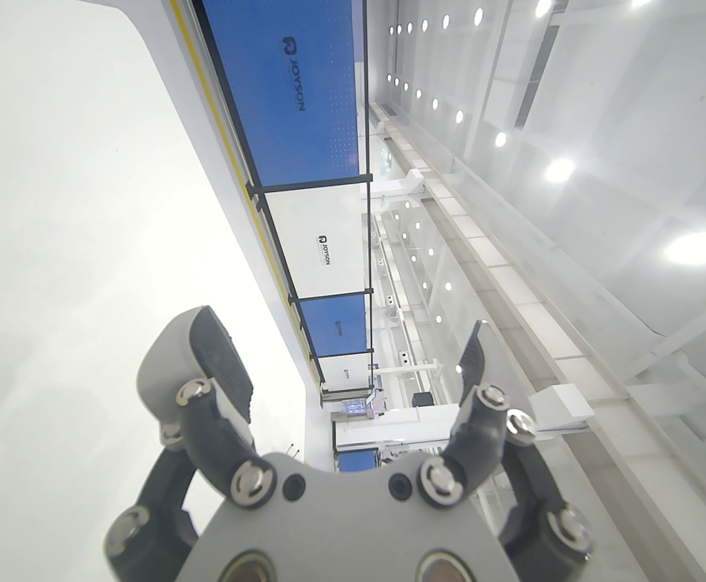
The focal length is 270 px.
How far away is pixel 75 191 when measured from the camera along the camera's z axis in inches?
7.98

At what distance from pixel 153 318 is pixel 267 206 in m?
2.337

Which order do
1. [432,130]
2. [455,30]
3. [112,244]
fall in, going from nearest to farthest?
1. [112,244]
2. [455,30]
3. [432,130]

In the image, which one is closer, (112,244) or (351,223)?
(112,244)

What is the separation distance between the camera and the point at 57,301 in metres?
0.176

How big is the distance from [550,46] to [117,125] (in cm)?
673.1

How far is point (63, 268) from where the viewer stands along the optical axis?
184mm

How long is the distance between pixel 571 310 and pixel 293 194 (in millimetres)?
4822

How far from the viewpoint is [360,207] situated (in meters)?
2.387

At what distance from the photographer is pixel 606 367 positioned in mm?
3543

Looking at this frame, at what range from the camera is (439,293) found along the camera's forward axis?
6.836 m

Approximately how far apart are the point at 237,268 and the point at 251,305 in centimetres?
9.1

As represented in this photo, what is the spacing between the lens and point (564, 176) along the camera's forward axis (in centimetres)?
437.9

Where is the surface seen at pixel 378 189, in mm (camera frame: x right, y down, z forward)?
(767, -3026, 7738)

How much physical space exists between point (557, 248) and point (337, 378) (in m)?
4.479

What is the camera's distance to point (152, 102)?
1.040ft

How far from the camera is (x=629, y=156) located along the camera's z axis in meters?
3.418

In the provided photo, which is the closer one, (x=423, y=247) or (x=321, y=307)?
(x=321, y=307)

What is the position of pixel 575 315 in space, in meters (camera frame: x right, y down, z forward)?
(3.712, 0.413, 4.231)

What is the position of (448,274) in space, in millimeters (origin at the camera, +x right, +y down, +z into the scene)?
(2497, -417, 6672)

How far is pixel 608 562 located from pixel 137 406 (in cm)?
518.5

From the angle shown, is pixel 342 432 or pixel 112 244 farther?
pixel 342 432

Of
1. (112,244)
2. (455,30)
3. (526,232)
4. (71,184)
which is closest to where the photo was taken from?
(71,184)
